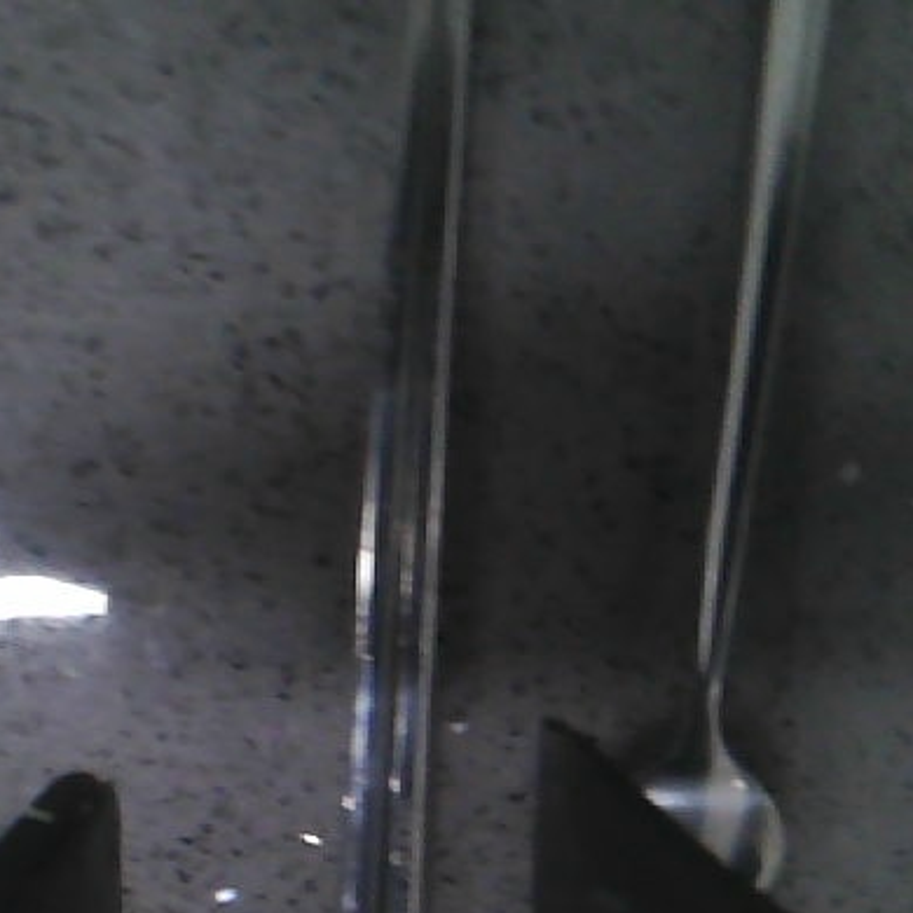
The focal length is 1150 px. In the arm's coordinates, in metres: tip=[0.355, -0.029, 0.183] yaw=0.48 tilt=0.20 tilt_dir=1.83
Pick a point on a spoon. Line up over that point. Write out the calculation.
Spoon: at (701, 785)
Going straight down, the gripper lands at: (316, 667)
Offset right in the picture ≈ 0.063 m
Offset up in the picture ≈ -0.022 m
Picture right, in the arm's axes = (cos(yaw), sin(yaw)) = (cos(0.48), sin(0.48)) = (0.887, 0.462)
Picture up, in the arm's axes = (-sin(yaw), cos(yaw)) = (-0.462, 0.887)
Move = offset right · picture right + offset up · picture up = 0.063 · (0.887, 0.462) + (-0.022) · (-0.462, 0.887) = (0.066, 0.010) m
Target = tip + move = (0.355, -0.029) + (0.066, 0.010) = (0.421, -0.019) m
Length of the move = √(0.066² + 0.010²) = 0.067 m
Lined up before moving (within 0.02 m)? 0.067 ≥ 0.02, so no
